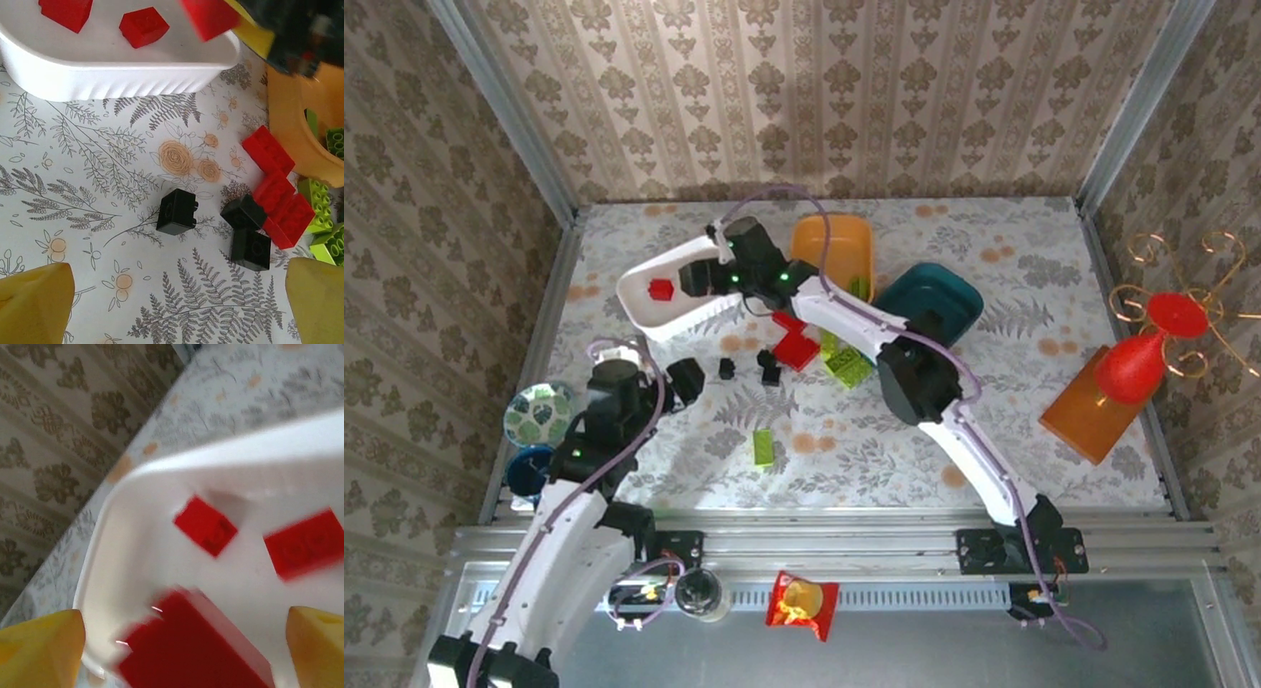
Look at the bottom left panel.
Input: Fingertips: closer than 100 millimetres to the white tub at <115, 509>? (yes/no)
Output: No.
